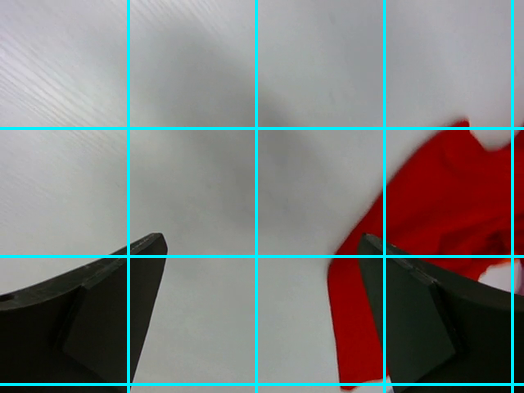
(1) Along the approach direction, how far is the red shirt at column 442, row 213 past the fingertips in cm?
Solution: 8.4 cm
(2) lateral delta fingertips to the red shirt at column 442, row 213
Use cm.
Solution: 15.4 cm right
